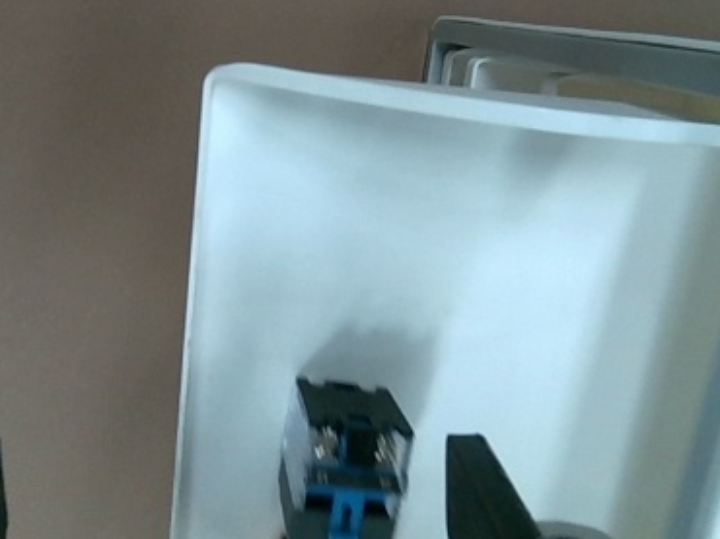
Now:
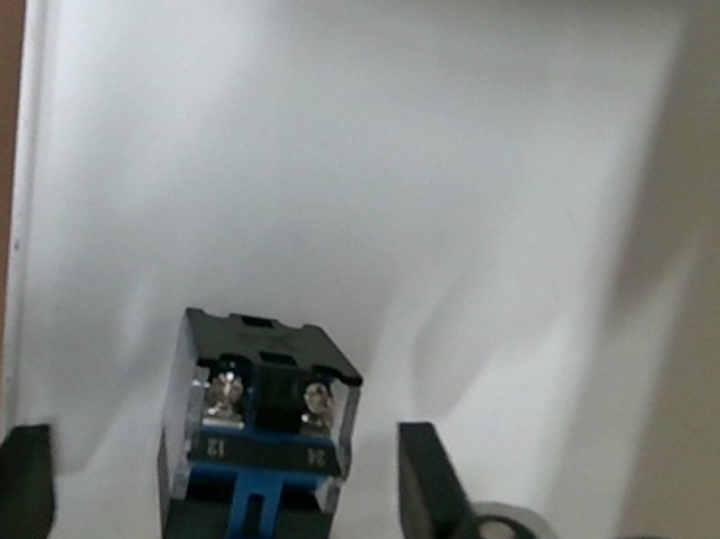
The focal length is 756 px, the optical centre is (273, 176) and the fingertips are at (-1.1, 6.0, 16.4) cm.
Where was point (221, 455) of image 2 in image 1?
[325, 481]
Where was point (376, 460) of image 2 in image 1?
[426, 471]
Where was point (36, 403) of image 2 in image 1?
[201, 440]
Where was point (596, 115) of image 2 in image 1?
[585, 241]
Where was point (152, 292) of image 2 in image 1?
[273, 367]
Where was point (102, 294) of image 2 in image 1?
[240, 370]
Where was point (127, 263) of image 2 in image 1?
[257, 350]
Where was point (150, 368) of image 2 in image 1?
[272, 415]
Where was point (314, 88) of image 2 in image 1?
[382, 231]
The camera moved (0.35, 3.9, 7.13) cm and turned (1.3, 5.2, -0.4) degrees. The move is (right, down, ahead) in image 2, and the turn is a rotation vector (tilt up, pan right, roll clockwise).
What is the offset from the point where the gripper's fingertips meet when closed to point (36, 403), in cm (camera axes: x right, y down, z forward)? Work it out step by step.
Match in image 1: (201, 440)
Lens distortion: small
Without the rotation = (201, 440) rotated by (-1.3, -5.2, 0.4) degrees = (128, 462)
Parallax in x = 128 - 36 = 92 px
Pixels from centre = 128 - 273 = -145 px
Depth = (focal length × move right - pixels from centre × move ahead) / parallax = (756 × 0.35 - (-145) × 7.13) / 92 = (264.6 - (-1033.85)) / 92 = 1298.45 / 92 = 14.1 cm
Right of the camera = (x - centre x) × depth / focal length = (36 - 273) × 14.1 / 756 = -4.4 cm
Down from the camera = (y - centre y) × depth / focal length = (403 - 176) × 14.1 / 756 = 4.2 cm
Offset = (right, down, depth) - fingertips = (-4.4, 4.2, 14.1) - (-1.1, 6.0, 16.4) = (-3.3, -1.8, -2.3) cm
Between the fingers? no
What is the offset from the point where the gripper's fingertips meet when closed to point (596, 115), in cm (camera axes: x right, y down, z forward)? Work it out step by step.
Match in image 1: (585, 241)
Lens distortion: small
Without the rotation = (585, 241) rotated by (-1.3, -5.2, 0.4) degrees = (507, 258)
Parallax in y = 258 - 115 = 143 px
Pixels from centre = 258 - 176 = 82 px
Depth = (focal length × move down - pixels from centre × move ahead) / parallax = (756 × 3.9 - 82 × 7.13) / 143 = (2948.4 - 584.66) / 143 = 2363.74 / 143 = 16.5 cm
Right of the camera = (x - centre x) × depth / focal length = (596 - 273) × 16.5 / 756 = 7.0 cm
Down from the camera = (y - centre y) × depth / focal length = (115 - 176) × 16.5 / 756 = -1.3 cm
Offset = (right, down, depth) - fingertips = (7.0, -1.3, 16.5) - (-1.1, 6.0, 16.4) = (8.1, -7.3, 0.1) cm
Between the fingers? no
